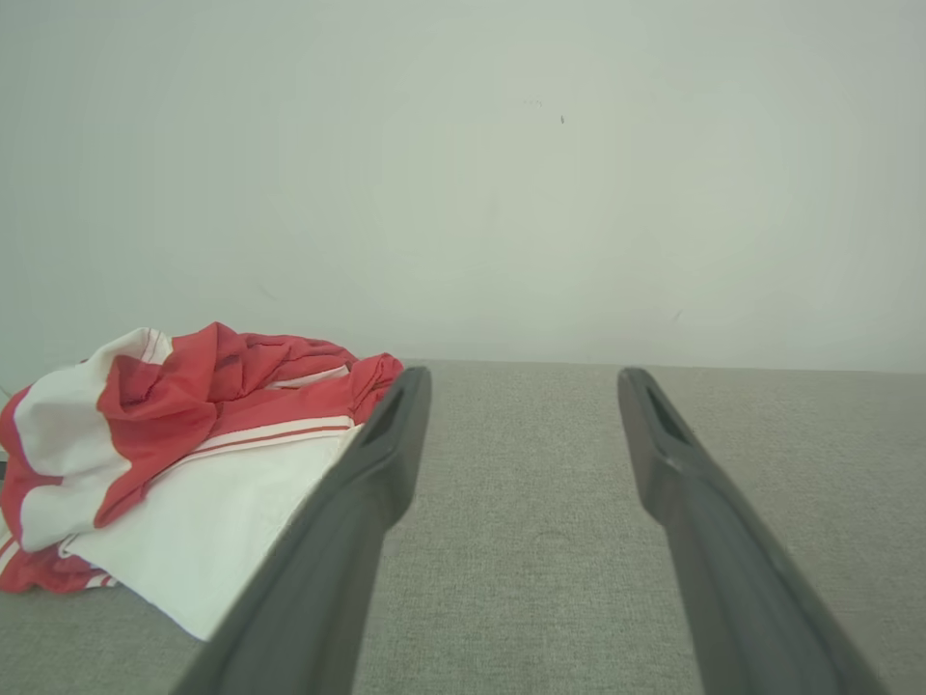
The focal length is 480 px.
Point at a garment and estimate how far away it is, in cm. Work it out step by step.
Position in the image: (192, 399)
Opposite edges: (171, 337), (201, 570)
Span in the image = √((201 − 171)² + (570 − 337)²) = 235 px
Real span ≈ 13.6 cm
Depth = focal length × real span / span in the image = 480 × 13.6 / 235 = 27.8 cm
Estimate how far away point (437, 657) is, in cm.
21.6
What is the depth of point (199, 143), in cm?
57.9
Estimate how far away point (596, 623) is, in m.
0.229
